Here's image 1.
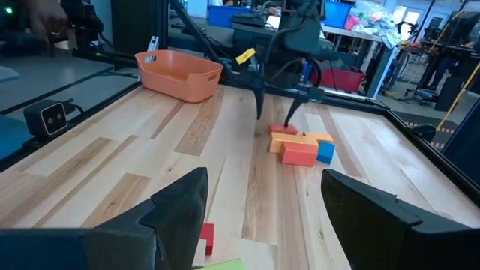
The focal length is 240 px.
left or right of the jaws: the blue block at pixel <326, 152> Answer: right
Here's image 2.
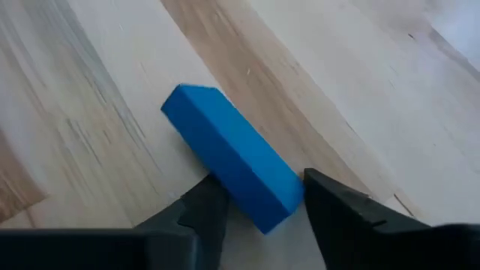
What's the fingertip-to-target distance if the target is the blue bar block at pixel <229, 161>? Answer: 0.032 meters
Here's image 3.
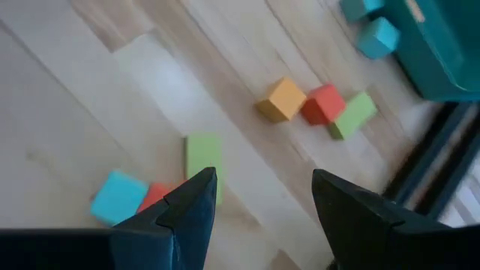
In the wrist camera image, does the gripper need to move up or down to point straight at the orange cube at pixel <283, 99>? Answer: up
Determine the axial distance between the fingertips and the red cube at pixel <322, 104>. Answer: 0.135 meters
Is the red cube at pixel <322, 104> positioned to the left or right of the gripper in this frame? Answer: right
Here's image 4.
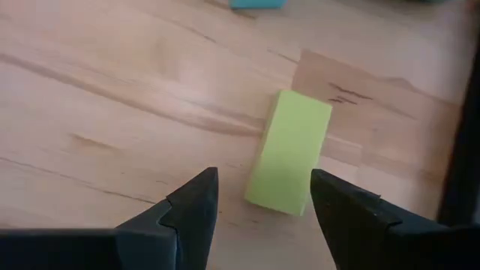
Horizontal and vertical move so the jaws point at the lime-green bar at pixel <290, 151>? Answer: 0.013 meters to the right, 0.007 meters up
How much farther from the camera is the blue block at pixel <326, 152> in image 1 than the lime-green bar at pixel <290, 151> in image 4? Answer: 0.349 meters
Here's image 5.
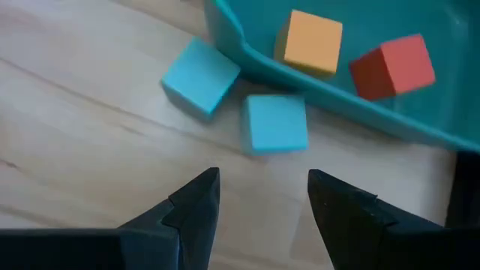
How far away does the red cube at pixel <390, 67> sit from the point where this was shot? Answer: 0.134 meters
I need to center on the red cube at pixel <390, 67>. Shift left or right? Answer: right
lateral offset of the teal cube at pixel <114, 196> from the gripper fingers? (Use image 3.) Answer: 0.102 meters to the left
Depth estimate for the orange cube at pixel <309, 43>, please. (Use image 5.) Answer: 0.130 meters
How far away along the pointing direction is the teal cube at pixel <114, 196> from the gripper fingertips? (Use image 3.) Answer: 0.049 meters
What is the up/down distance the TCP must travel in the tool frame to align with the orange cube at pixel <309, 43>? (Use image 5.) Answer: 0.058 meters up
